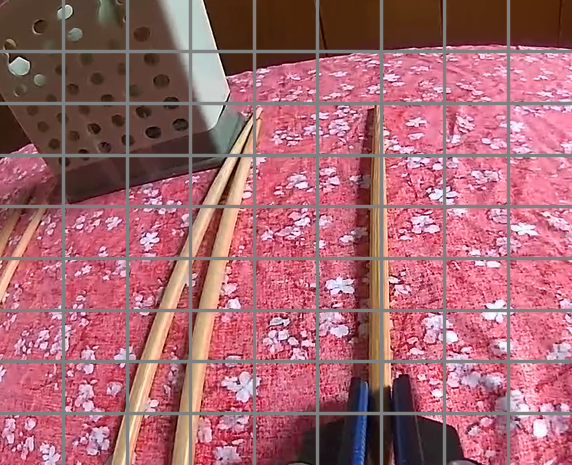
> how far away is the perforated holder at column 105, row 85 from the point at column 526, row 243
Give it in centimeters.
22.6
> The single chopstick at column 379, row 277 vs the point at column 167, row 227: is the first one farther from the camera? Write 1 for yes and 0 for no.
0
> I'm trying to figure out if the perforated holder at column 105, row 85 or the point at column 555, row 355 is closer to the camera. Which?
point at column 555, row 355
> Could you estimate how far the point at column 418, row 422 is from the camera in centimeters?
8.3
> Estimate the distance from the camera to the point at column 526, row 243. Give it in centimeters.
15.3
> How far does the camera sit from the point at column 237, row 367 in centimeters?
14.9
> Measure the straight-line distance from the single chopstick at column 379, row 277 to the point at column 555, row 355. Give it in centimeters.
7.1
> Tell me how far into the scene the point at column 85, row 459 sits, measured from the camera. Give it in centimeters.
13.7
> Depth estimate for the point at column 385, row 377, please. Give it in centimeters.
12.5
